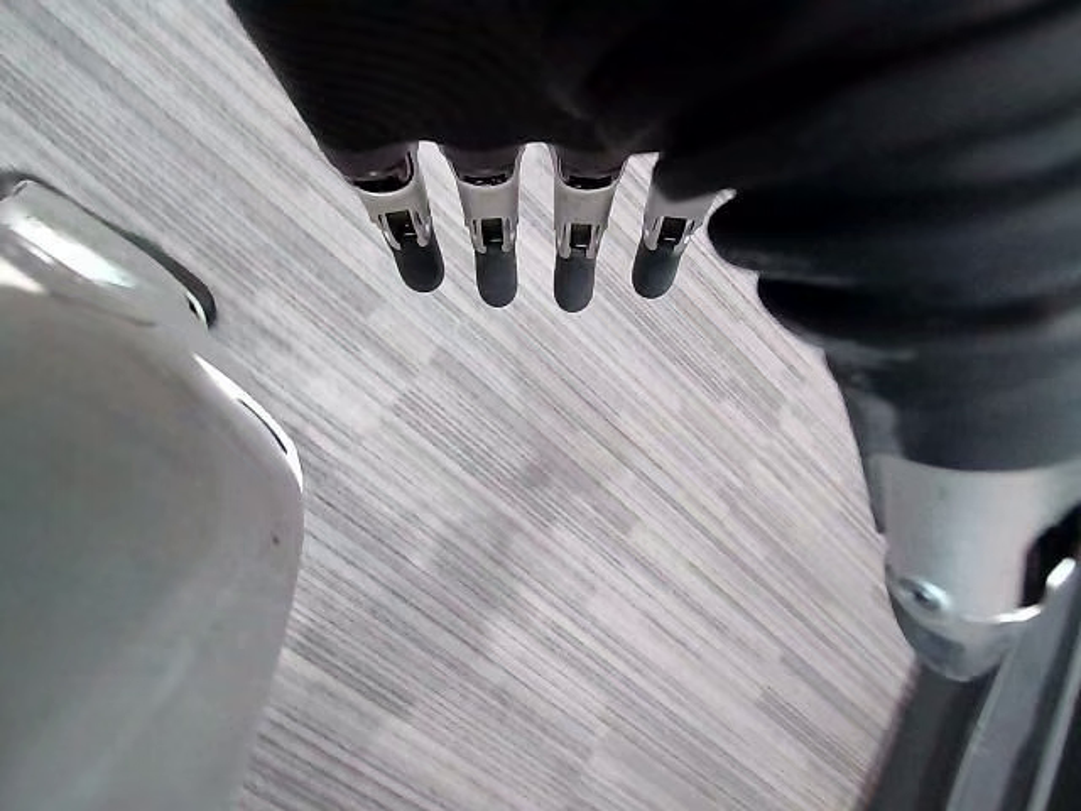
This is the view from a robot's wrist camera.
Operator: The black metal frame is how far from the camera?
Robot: I'd estimate 724 millimetres.
